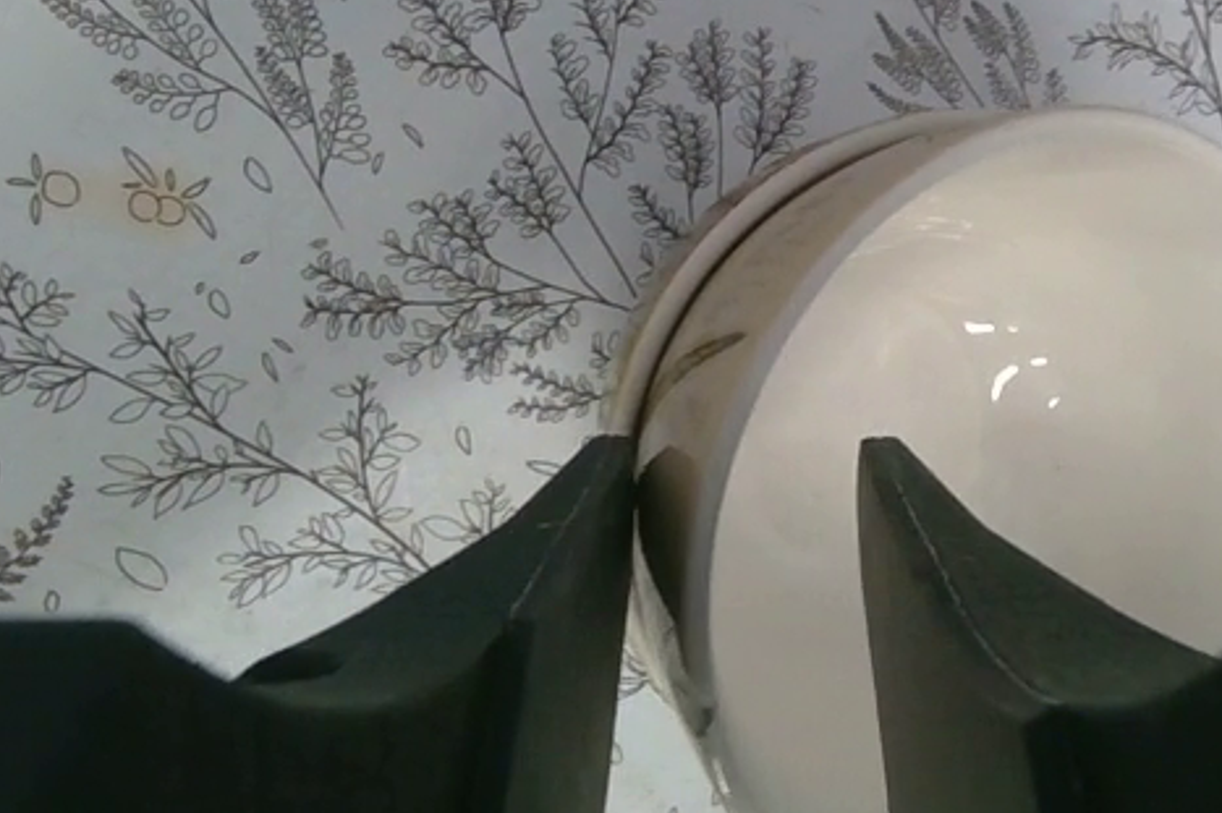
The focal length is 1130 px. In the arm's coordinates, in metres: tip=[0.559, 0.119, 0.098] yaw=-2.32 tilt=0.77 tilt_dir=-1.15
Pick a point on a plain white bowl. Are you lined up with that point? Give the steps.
Plain white bowl: at (1021, 294)
Spot straight below the gripper: (614, 333)
Error right in the picture ≈ 0.056 m
Error up in the picture ≈ 0.014 m
Picture right, in the arm's axes = (cos(yaw), sin(yaw)) = (cos(-2.32), sin(-2.32)) = (-0.681, -0.732)
Picture up, in the arm's axes = (-sin(yaw), cos(yaw)) = (0.732, -0.681)
Move = error right * picture right + error up * picture up = 0.056 * (-0.681, -0.732) + 0.014 * (0.732, -0.681) = (-0.028, -0.051) m
Goal = tip + move = (0.559, 0.119) + (-0.028, -0.051) = (0.531, 0.068) m
Length of the move = sqrt((-0.028)^2 + (-0.051)^2) = 0.058 m
Lined up (within 0.02 m)? 0.058 >= 0.02, so no
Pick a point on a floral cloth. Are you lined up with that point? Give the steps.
Floral cloth: at (189, 168)
Spot straight below the gripper: (614, 333)
Error right in the picture ≈ -0.073 m
Error up in the picture ≈ 0.033 m
Picture right, in the arm's axes = (cos(yaw), sin(yaw)) = (cos(-2.32), sin(-2.32)) = (-0.681, -0.732)
Picture up, in the arm's axes = (-sin(yaw), cos(yaw)) = (0.732, -0.681)
Move = error right * picture right + error up * picture up = -0.073 * (-0.681, -0.732) + 0.033 * (0.732, -0.681) = (0.074, 0.031) m
Goal = tip + move = (0.559, 0.119) + (0.074, 0.031) = (0.633, 0.150) m
Length of the move = sqrt(0.074^2 + 0.031^2) = 0.080 m
Lined up (within 0.02 m)? 0.080 >= 0.02, so no
